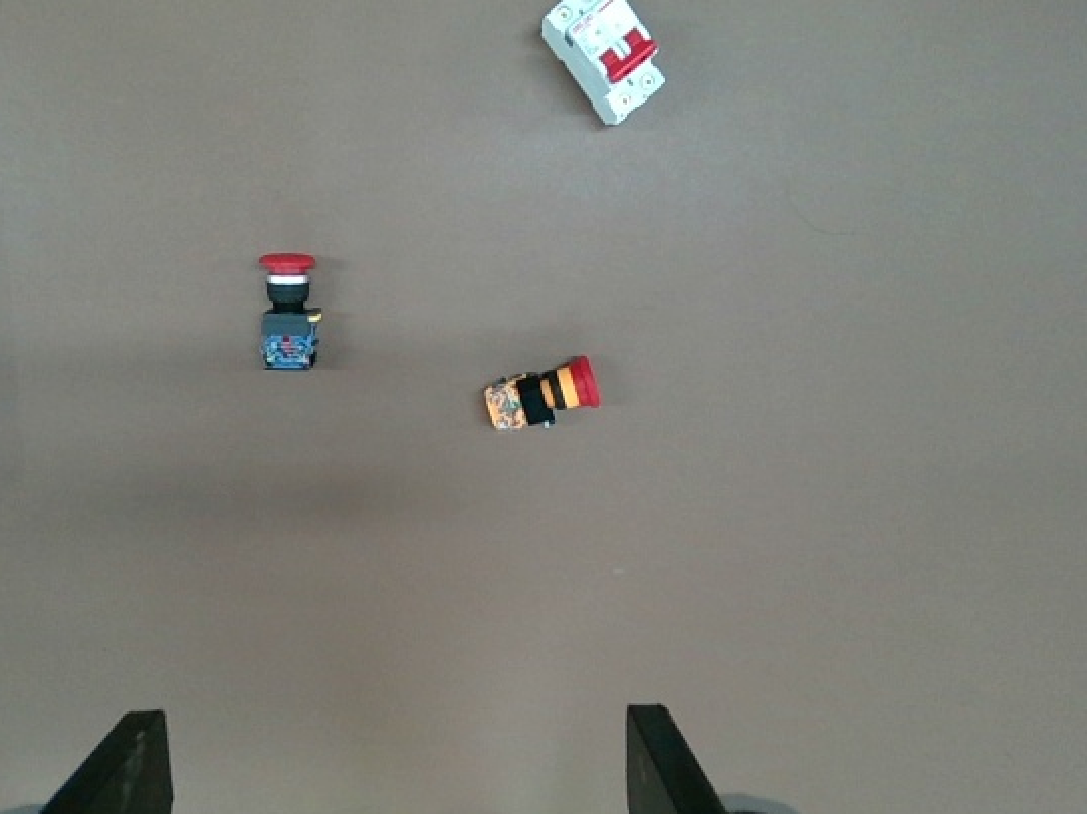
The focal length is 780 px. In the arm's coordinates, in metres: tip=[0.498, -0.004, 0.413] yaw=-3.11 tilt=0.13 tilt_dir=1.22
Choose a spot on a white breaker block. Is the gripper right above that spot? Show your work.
White breaker block: pixel (593, 31)
Where the gripper would land: (457, 382)
Gap right in the picture ≈ 0.082 m
Gap up in the picture ≈ 0.219 m
Picture right, in the arm's axes = (cos(yaw), sin(yaw)) = (cos(-3.11), sin(-3.11)) = (-1.000, -0.032)
Picture up, in the arm's axes = (-sin(yaw), cos(yaw)) = (0.032, -1.000)
Move = gap right * picture right + gap up * picture up = 0.082 * (-1.000, -0.032) + 0.219 * (0.032, -1.000) = (-0.075, -0.222) m
Target = tip + move = (0.498, -0.004) + (-0.075, -0.222) = (0.423, -0.226) m
Length of the move = sqrt((-0.075)^2 + (-0.222)^2) = 0.234 m
Lined up (within 0.02 m)? 0.234 >= 0.02, so no
